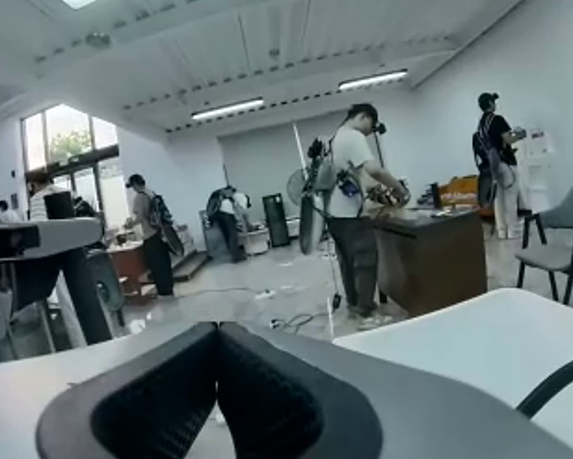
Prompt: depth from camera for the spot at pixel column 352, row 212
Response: 200.1 cm

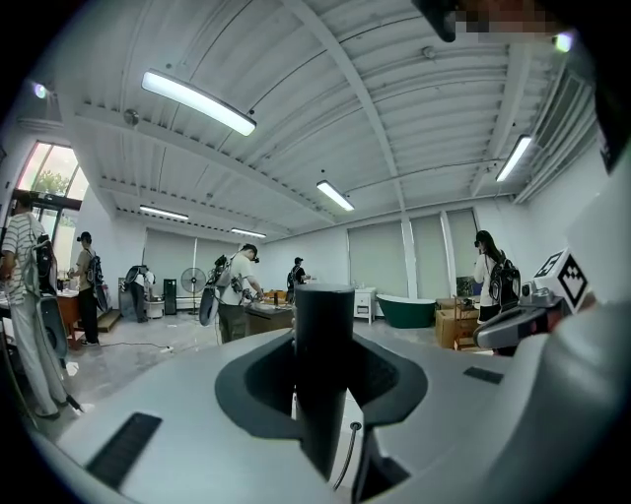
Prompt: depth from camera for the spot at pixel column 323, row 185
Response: 228.1 cm

